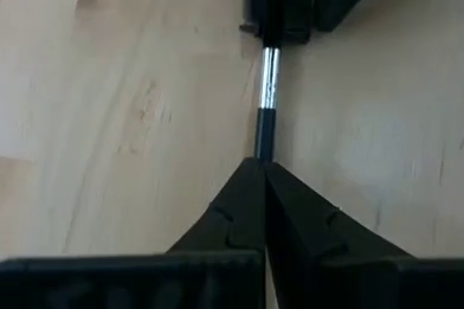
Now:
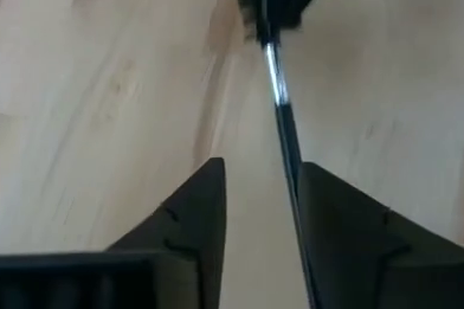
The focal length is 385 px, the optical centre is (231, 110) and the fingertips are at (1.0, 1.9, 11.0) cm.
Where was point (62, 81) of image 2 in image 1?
[73, 112]
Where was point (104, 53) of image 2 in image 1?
[120, 74]
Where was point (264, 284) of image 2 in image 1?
out of view
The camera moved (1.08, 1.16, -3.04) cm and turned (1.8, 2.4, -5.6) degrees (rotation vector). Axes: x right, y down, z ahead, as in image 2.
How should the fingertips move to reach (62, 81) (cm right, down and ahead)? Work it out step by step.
In image 1: (73, 112)
Lens distortion: small
With the camera's turn undone = (73, 112) rotated by (-1.8, -2.4, 5.6) degrees = (54, 108)
Shift in y = 108 - 81 = 27 px
Pixels from centre = 108 - 110 = -2 px
Depth = (focal length * move down - pixels from centre * move ahead) / shift = (385 * 1.16 - (-2) * (-3.04)) / 27 = (446.6 - 6.08) / 27 = 440.52 / 27 = 16.3 cm
Right of the camera = (x - centre x) * depth / focal length = (62 - 231) * 16.3 / 385 = -7.2 cm
Down from the camera = (y - centre y) * depth / focal length = (81 - 110) * 16.3 / 385 = -1.2 cm
Offset = (right, down, depth) - fingertips = (-7.2, -1.2, 16.3) - (1.0, 1.9, 11.0) = (-8.2, -3.1, 5.3) cm
Between the fingers? no
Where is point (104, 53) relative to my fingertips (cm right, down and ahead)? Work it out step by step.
In image 1: (120, 74)
Lens distortion: small
With the camera's turn undone = (120, 74) rotated by (-1.8, -2.4, 5.6) degrees = (106, 74)
Shift in y = 74 - 53 = 21 px
Pixels from centre = 74 - 110 = -36 px
Depth = (focal length * move down - pixels from centre * move ahead) / shift = (385 * 1.16 - (-36) * (-3.04)) / 21 = (446.6 - 109.44) / 21 = 337.16 / 21 = 16.1 cm
Right of the camera = (x - centre x) * depth / focal length = (104 - 231) * 16.1 / 385 = -5.3 cm
Down from the camera = (y - centre y) * depth / focal length = (53 - 110) * 16.1 / 385 = -2.4 cm
Offset = (right, down, depth) - fingertips = (-5.3, -2.4, 16.1) - (1.0, 1.9, 11.0) = (-6.3, -4.3, 5.1) cm
Between the fingers? no
